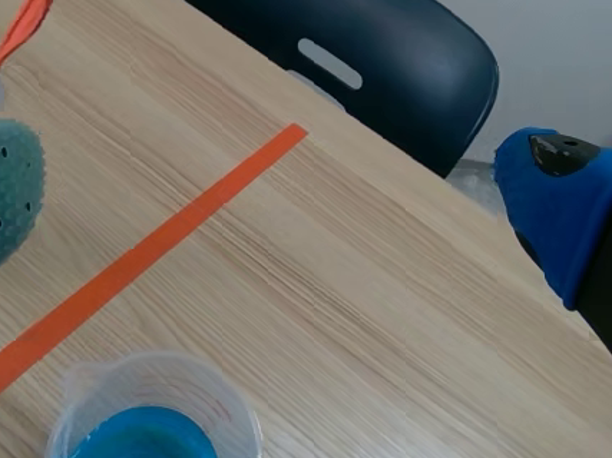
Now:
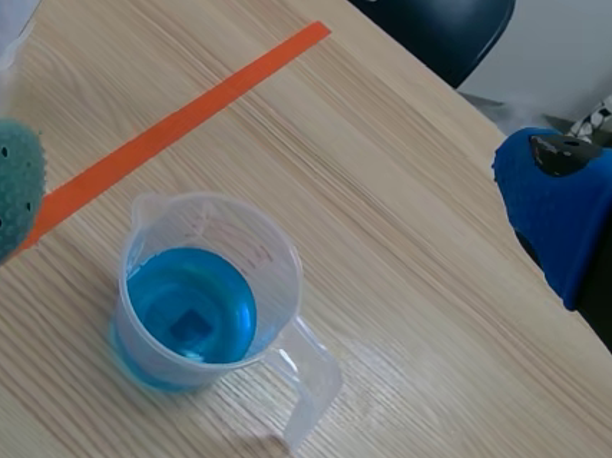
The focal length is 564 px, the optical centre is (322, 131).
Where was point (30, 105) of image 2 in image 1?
out of view
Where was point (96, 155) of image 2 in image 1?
[53, 301]
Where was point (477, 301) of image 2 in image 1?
[484, 422]
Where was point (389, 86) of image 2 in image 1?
[372, 184]
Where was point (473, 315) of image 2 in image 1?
[480, 441]
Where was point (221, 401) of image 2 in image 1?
out of view
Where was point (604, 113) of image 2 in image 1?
out of view
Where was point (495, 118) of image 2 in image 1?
hidden
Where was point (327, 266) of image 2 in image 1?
[309, 402]
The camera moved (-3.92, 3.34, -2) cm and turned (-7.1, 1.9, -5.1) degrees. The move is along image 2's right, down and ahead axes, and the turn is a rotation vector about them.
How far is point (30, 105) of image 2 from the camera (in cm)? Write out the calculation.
Same point in image 1: out of view, so can't triangulate
Estimated depth ≈ 39.0 cm
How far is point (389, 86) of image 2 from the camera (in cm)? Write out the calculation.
Same point in image 1: (372, 184)
Lens distortion: small
With the camera's turn undone = (372, 184) rotated by (7.1, -1.9, 5.1) degrees = (351, 117)
Shift in x = 351 - 389 = -38 px
Pixels from centre = 351 - 322 = 29 px
Depth = (focal length * move right - pixels from centre * move ahead) / shift = (564 * (-3.92) - 29 * (-2)) / (-38) = (-2210.88 - (-58)) / (-38) = -2152.88 / (-38) = 56.7 cm
